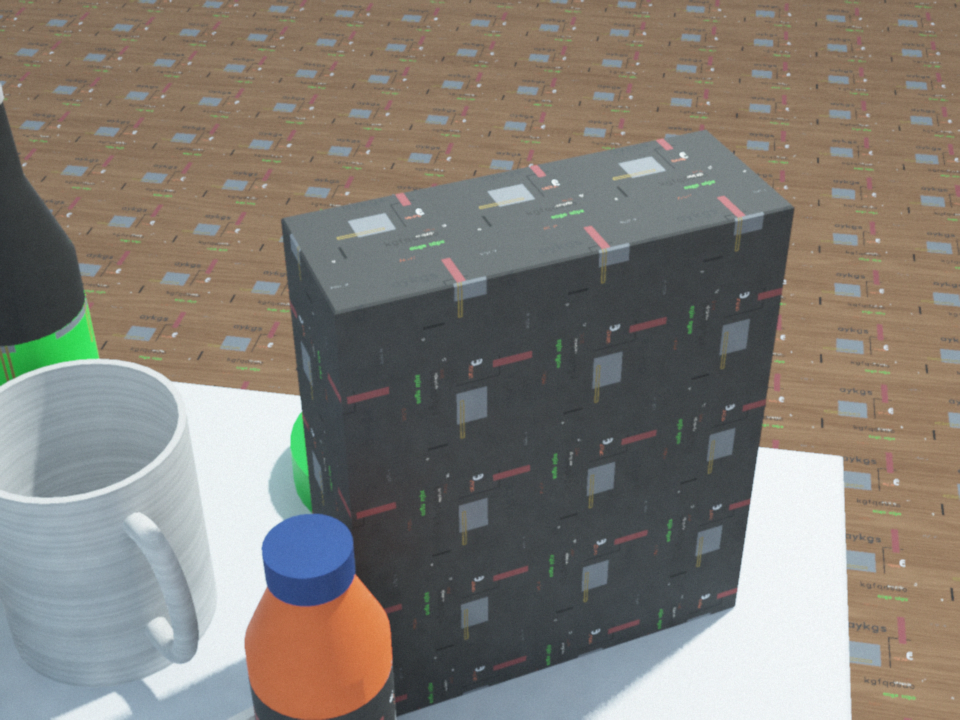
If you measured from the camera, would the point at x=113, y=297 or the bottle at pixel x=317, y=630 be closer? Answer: The bottle at pixel x=317, y=630.
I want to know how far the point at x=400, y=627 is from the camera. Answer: 0.55m.
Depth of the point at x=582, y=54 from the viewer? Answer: 3.04m.
